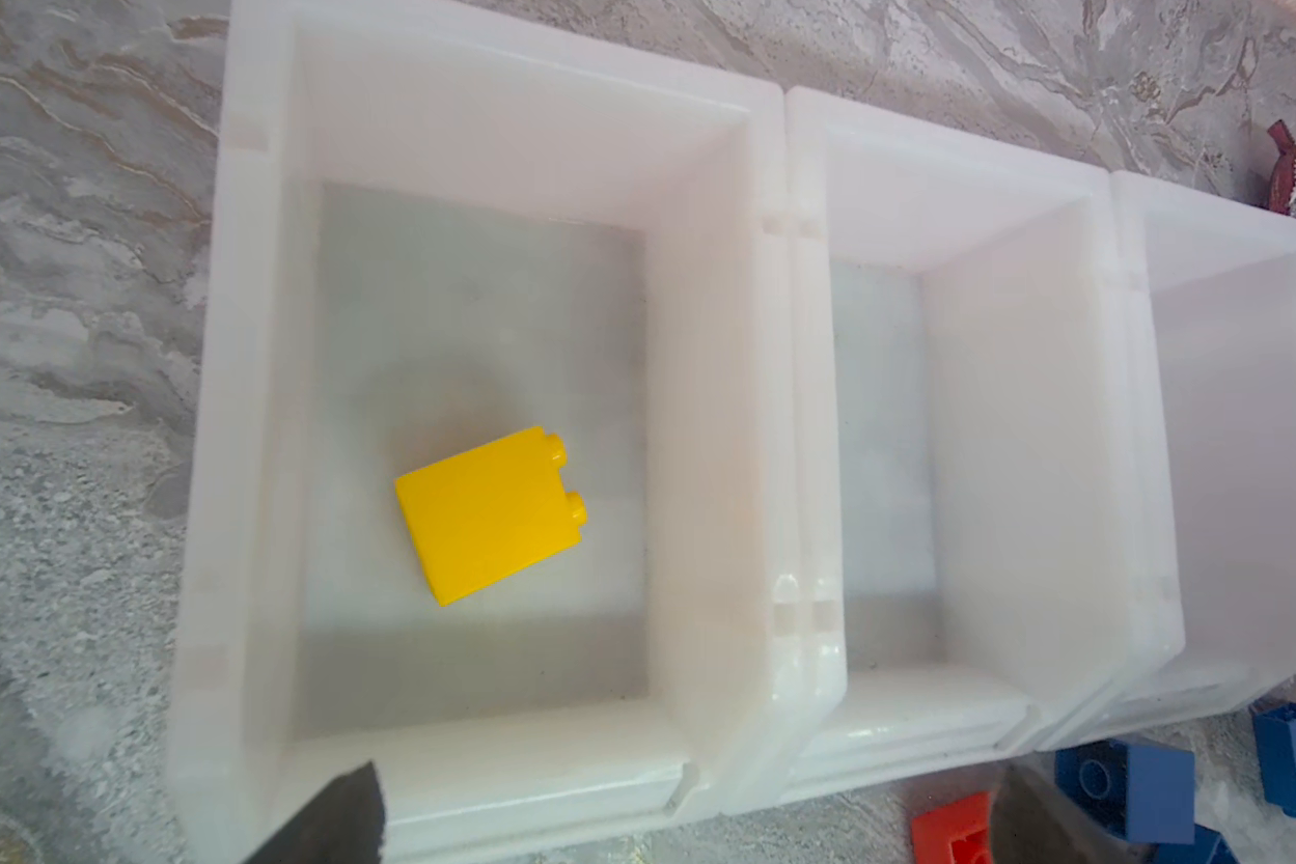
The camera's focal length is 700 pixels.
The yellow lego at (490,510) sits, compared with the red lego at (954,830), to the left in the photo.
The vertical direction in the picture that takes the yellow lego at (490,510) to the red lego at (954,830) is down.
